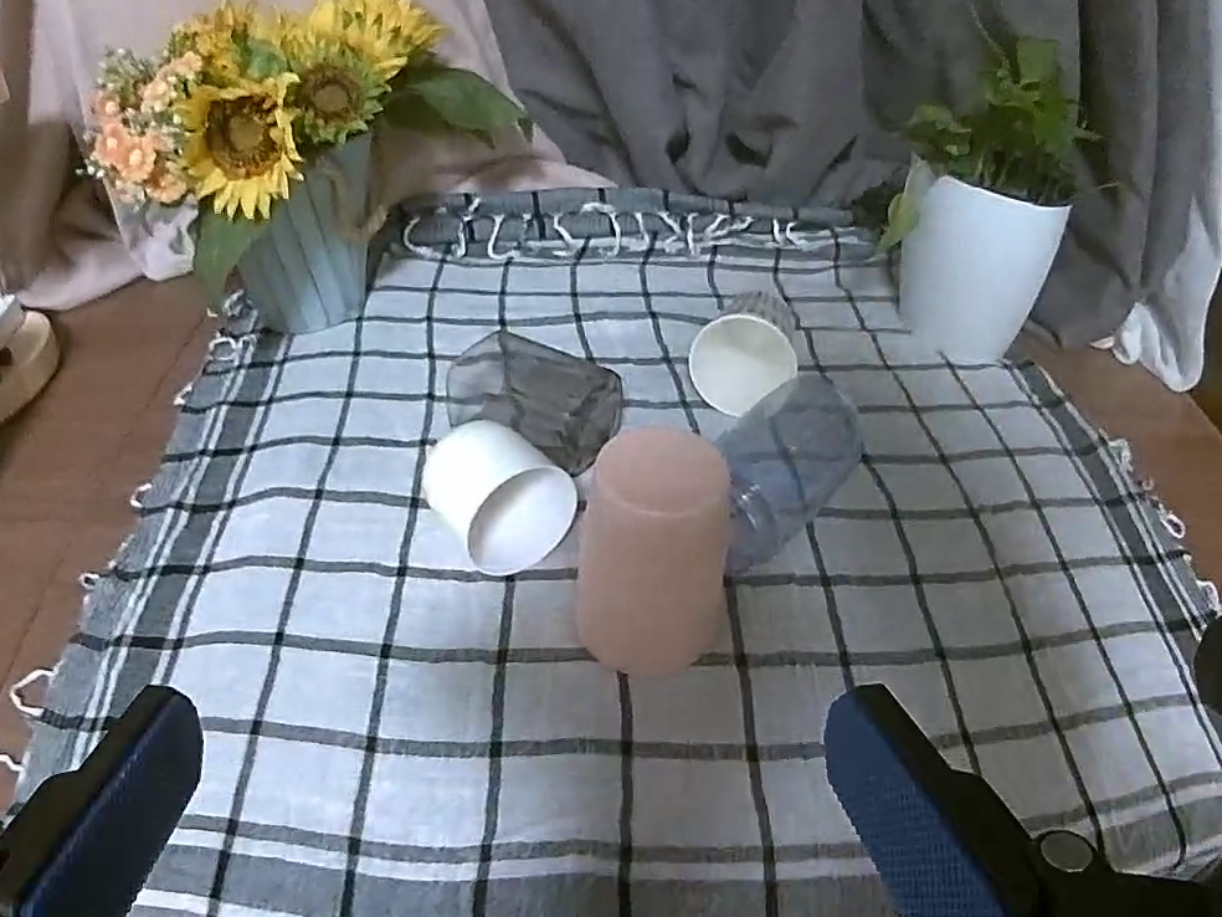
If the image were spun half a turn in its own plane, would the white cup seen at (x=504, y=497) lie to the right or left of the paper cup seen at (x=745, y=352)?
right
With y measured downward from the top of the image, whose center has the higher y number, the white cup seen at (x=504, y=497) or the paper cup seen at (x=745, y=352)?
the white cup
